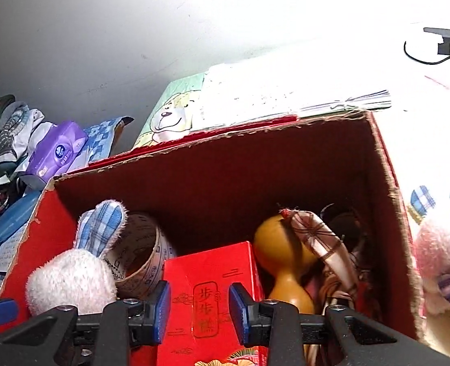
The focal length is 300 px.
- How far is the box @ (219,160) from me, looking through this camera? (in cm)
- Its depth is about 22.8 cm.
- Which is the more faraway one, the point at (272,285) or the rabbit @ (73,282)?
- The point at (272,285).
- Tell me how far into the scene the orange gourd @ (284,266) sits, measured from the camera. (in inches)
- I'd estimate 8.7 in.
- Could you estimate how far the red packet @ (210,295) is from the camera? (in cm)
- It's about 22.3 cm away.
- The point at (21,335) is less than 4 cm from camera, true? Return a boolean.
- False
